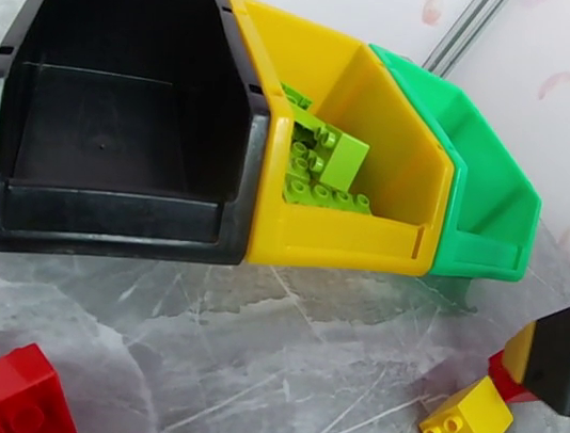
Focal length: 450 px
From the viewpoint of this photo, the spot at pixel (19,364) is 12 cm away.
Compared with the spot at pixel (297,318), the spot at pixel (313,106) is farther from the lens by 13 cm.
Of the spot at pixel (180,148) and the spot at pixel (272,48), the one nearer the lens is the spot at pixel (180,148).
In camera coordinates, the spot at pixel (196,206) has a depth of 18 cm.
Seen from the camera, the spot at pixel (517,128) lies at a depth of 59 cm.
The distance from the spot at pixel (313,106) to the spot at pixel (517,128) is 41 cm.
